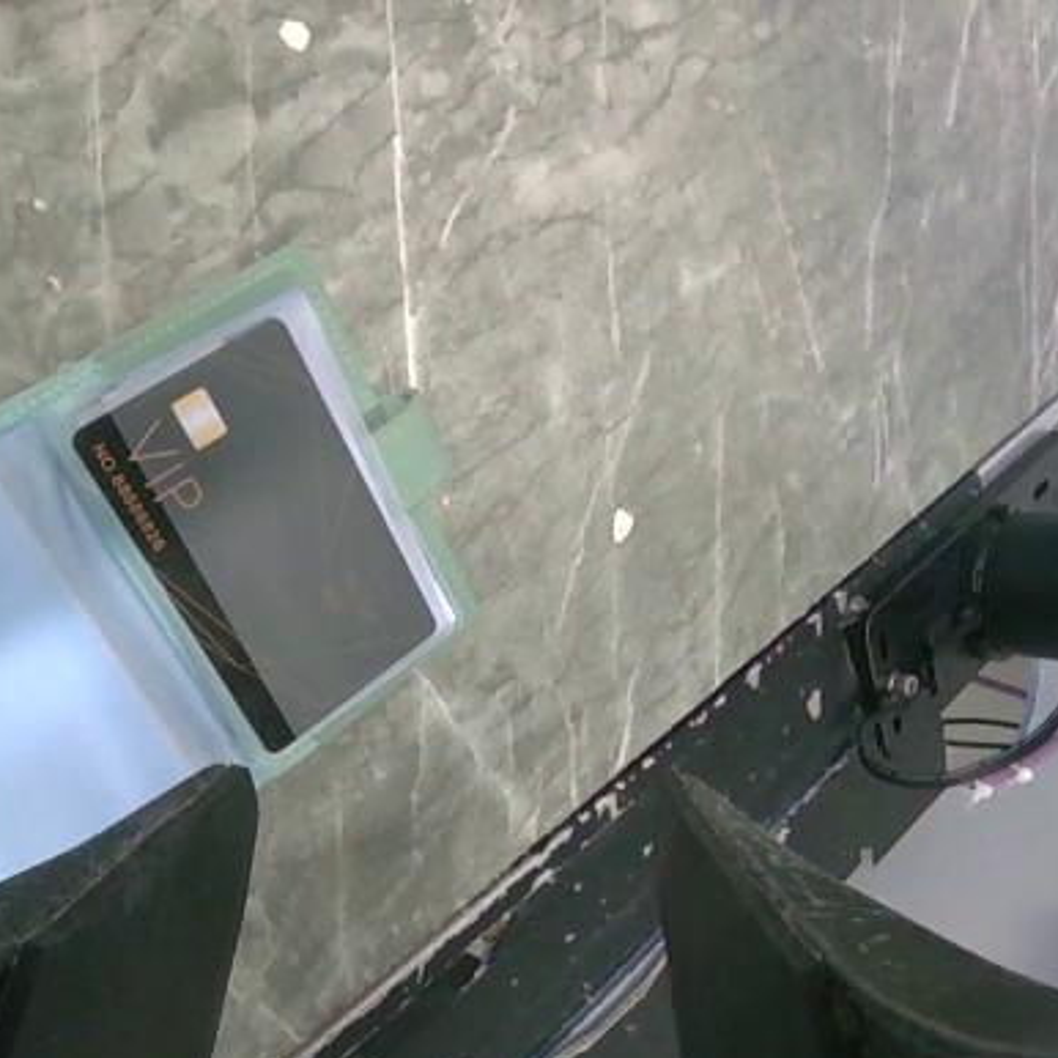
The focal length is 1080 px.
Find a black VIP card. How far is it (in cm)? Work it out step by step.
Pixel: (237, 491)
Opposite edges: (173, 376), (366, 686)
Apparent span = √((366 − 173)² + (686 − 376)²) = 365 px
True span ≈ 8.5 cm
Distance = focal length × true span / apparent span = 1080 × 8.5 / 365 = 25.2 cm
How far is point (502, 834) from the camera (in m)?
0.318
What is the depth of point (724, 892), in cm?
10.7
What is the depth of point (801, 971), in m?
0.085
